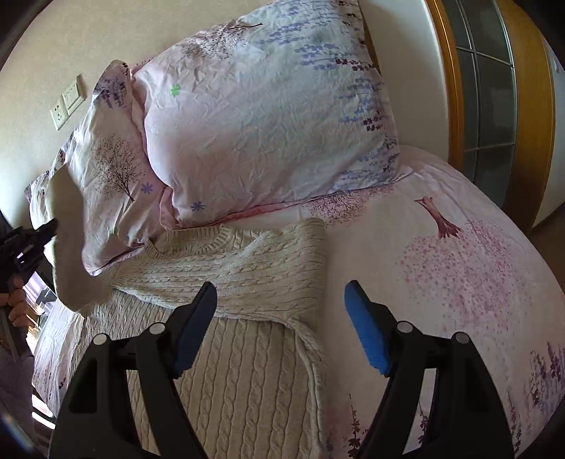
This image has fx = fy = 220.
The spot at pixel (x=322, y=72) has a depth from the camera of 23.6 cm.
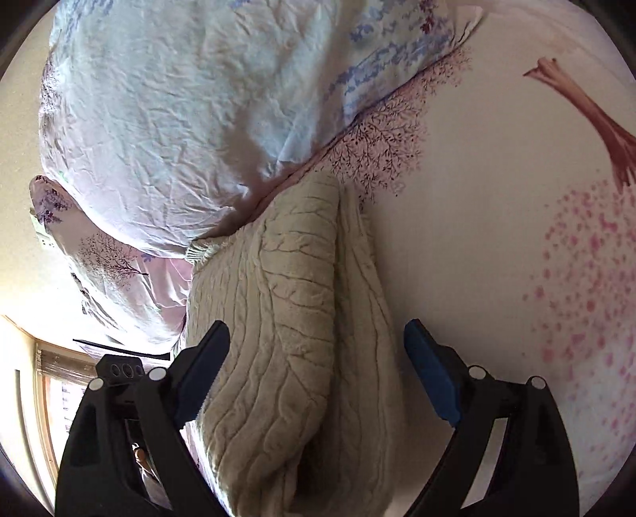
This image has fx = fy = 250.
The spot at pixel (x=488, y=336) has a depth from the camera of 8.7 cm.
